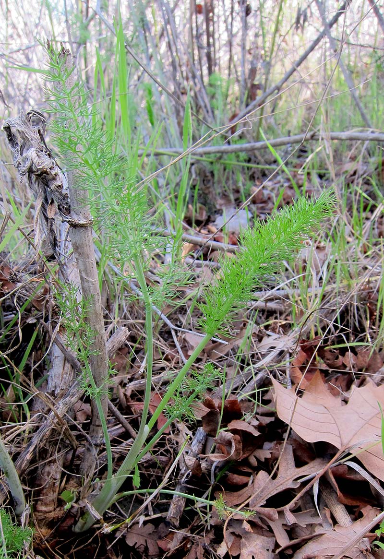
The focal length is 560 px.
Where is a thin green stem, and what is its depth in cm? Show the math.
Position in the image: (142, 432)
Edge pixels: (84, 530), (138, 255)
Size in pixels = √((138 - 84)² + (530 - 255)²) = 280 px
True size ≈ 30.7 cm
Distance = focal length · true size / size in pixels = 560 · 30.7 / 280 = 61.4 cm
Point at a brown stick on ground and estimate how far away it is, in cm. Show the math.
Position in the image: (86, 275)
Edge pixels: (63, 47), (89, 480)
Size in pixels = √((89 - 63)² + (480 - 47)²) = 434 px
True size ≈ 45.0 cm
Distance = focal length · true size / size in pixels = 560 · 45.0 / 434 = 58.1 cm
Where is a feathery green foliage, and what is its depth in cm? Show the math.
Position in the image: (261, 258)
Edge pixels: (200, 325), (326, 191)
Size in pixels = √((326 - 200)² + (325 - 191)²) = 184 px
True size ≈ 18.0 cm
Distance = focal length · true size / size in pixels = 560 · 18.0 / 184 = 54.8 cm
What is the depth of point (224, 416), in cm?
71.2
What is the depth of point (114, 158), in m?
0.519
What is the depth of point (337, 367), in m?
0.801
